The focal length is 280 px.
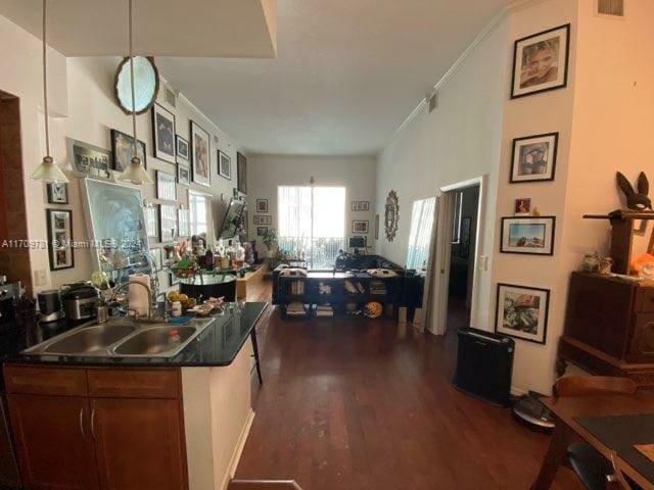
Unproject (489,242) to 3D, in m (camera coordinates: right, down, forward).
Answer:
(1.49, -0.02, 2.56)

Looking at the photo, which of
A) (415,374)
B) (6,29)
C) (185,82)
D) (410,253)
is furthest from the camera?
(410,253)

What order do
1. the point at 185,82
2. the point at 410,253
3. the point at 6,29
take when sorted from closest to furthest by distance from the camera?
the point at 6,29 < the point at 185,82 < the point at 410,253

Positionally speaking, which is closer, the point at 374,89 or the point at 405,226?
the point at 374,89

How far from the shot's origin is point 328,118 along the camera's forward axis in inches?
191

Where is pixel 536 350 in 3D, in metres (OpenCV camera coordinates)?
(1.77, 0.89, 2.36)

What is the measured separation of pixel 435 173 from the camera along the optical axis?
3838 millimetres

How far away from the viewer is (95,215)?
7.48 feet

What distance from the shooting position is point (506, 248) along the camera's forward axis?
8.09 ft

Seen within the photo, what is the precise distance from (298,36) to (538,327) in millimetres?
3379

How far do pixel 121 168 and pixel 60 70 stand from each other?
85 cm

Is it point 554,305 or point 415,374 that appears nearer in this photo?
point 554,305

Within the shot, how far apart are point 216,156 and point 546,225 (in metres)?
5.20

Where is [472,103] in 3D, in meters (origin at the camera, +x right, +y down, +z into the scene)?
(1.50, -1.46, 2.88)

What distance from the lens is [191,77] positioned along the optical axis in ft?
11.3

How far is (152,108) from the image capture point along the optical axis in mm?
3232

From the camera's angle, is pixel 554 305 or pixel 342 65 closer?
pixel 554 305

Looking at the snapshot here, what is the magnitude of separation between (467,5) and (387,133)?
3440 mm

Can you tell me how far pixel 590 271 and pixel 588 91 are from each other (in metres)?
1.36

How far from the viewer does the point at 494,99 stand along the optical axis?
8.26ft

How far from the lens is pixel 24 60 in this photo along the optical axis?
5.81ft

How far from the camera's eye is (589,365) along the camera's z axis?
1.99 metres

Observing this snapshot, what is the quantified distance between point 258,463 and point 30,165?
2.44 meters
